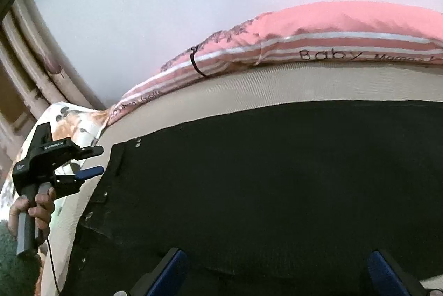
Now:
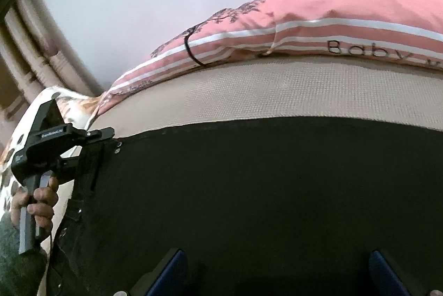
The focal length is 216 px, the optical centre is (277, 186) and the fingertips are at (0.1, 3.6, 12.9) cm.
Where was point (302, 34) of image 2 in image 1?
[281, 47]
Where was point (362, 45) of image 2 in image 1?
[324, 51]
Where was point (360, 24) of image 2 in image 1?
[321, 35]
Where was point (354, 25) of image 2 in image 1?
[317, 37]
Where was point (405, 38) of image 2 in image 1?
[355, 41]
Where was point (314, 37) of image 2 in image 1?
[289, 49]
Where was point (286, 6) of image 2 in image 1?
[268, 27]
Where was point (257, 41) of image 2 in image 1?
[248, 55]
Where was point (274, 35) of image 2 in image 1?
[260, 50]
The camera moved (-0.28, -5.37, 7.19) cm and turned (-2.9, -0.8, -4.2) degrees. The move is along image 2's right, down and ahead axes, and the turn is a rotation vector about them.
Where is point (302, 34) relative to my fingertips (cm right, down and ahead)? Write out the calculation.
Same point in image 1: (281, 47)
Lens distortion: too large to triangulate
Depth ≈ 19.0 cm
Right of the camera ≈ 2.7 cm
Down from the camera ≈ -16.5 cm
Offset = (right, down, depth) − fingertips = (2.7, -16.5, 19.0) − (0.1, 3.6, 12.9) = (2.6, -20.1, 6.1) cm
Between the fingers? no
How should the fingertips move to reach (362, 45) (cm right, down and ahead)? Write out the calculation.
Same point in image 1: (324, 51)
Lens distortion: too large to triangulate
Depth ≈ 17.9 cm
Right of the camera ≈ 8.9 cm
Down from the camera ≈ -14.9 cm
Offset = (right, down, depth) − fingertips = (8.9, -14.9, 17.9) − (0.1, 3.6, 12.9) = (8.8, -18.5, 5.0) cm
Between the fingers? no
